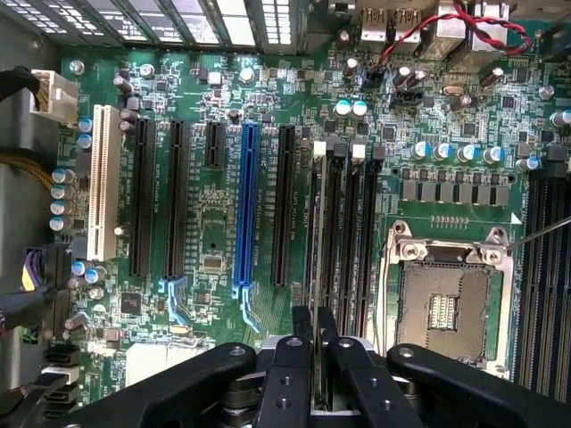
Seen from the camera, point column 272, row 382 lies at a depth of three inches.
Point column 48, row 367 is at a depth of eight inches.
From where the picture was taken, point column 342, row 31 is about eight inches away.
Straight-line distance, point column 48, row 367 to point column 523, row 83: thirteen inches.
